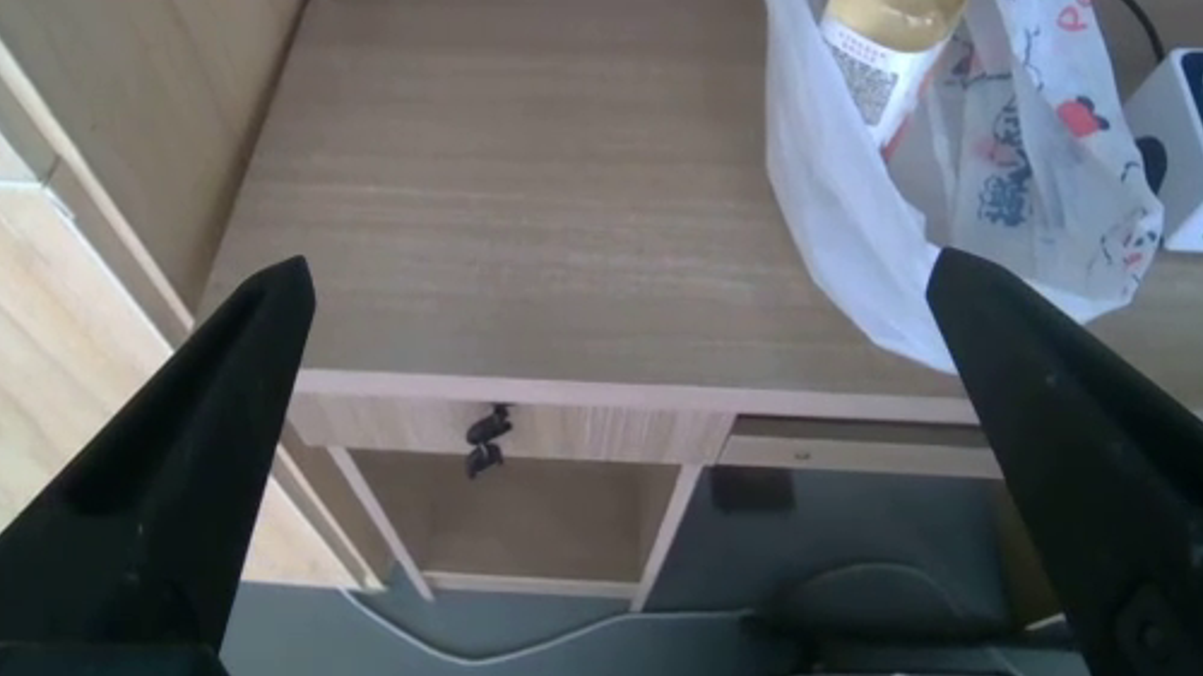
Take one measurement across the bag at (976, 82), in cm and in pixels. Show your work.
True size ≈ 20.7 cm
Edge pixels: (769, 154), (1101, 40)
Apparent size = √((1101 - 769)² + (154 - 40)²) = 351 px
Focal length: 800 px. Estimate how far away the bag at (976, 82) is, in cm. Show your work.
Depth = focal length × true size / apparent size = 800 × 20.7 / 351 = 47.2 cm
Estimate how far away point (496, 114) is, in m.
0.537
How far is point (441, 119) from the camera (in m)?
0.535
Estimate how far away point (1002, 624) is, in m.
1.026
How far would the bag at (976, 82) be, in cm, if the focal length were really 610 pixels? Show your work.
Depth = focal length × true size / apparent size = 610 × 20.7 / 351 = 36.0 cm
